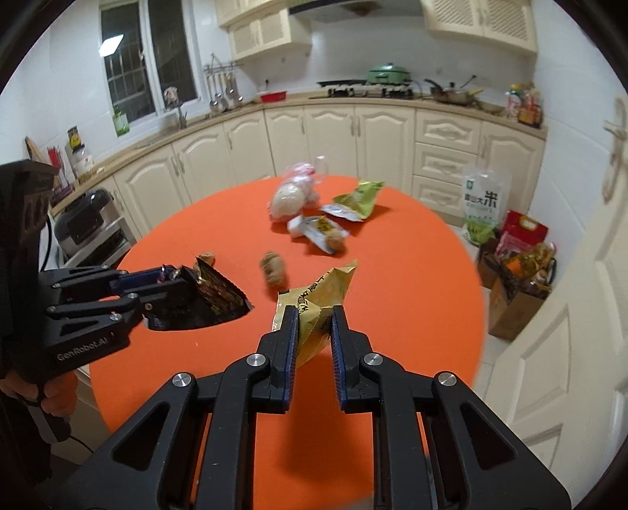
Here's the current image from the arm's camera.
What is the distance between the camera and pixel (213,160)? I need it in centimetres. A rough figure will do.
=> 149 centimetres
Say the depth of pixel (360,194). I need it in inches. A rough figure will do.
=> 14 inches
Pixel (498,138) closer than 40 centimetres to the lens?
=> nope
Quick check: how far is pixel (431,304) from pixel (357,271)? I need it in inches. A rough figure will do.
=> 4 inches
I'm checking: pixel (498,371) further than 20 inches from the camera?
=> yep
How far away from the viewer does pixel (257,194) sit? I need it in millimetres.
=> 465 millimetres
